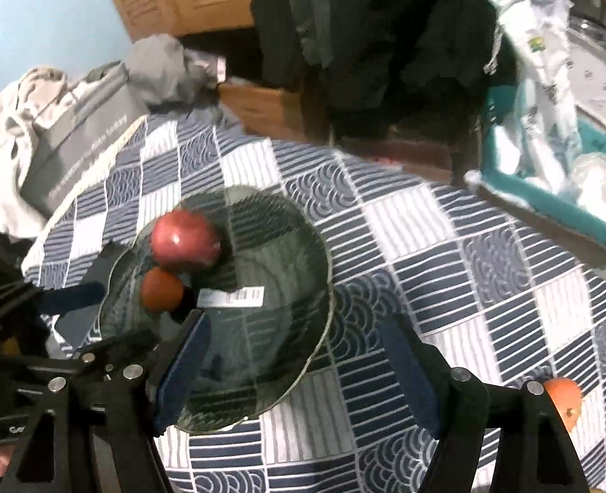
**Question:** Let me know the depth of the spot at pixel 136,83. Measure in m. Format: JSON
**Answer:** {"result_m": 0.572}

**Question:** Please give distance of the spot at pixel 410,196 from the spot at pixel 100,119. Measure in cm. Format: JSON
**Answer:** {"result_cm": 56.7}

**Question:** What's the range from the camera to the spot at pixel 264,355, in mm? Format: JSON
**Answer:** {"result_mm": 240}

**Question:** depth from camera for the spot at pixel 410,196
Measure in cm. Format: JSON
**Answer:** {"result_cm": 27.5}

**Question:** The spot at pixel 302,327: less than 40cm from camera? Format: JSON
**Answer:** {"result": true}

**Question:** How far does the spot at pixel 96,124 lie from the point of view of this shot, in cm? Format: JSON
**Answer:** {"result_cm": 41.5}

